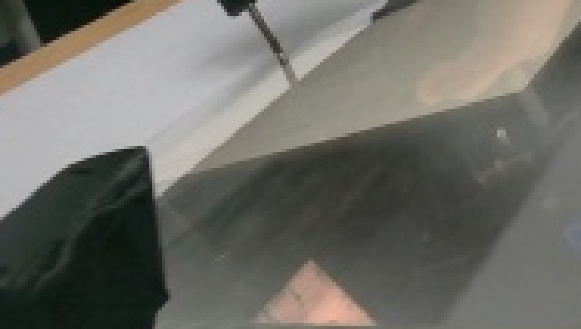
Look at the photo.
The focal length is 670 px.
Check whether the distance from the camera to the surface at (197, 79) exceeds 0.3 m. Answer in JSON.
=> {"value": true}
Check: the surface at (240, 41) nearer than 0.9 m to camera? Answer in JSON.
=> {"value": true}
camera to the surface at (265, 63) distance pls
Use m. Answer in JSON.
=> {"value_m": 0.416}
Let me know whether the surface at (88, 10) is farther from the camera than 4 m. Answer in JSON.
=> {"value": false}
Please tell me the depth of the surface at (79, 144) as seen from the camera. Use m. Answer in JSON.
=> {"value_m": 0.370}
